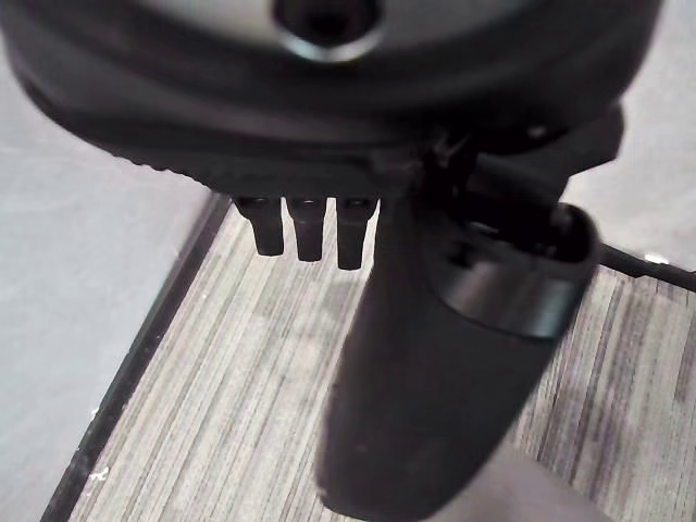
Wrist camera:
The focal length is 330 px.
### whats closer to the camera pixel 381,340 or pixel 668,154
pixel 381,340

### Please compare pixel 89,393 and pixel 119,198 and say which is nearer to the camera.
pixel 119,198

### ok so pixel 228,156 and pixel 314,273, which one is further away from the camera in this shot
pixel 314,273

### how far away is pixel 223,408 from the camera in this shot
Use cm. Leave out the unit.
58.2

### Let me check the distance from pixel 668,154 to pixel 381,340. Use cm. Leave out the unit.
56.3

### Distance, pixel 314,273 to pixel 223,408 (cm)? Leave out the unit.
29.2

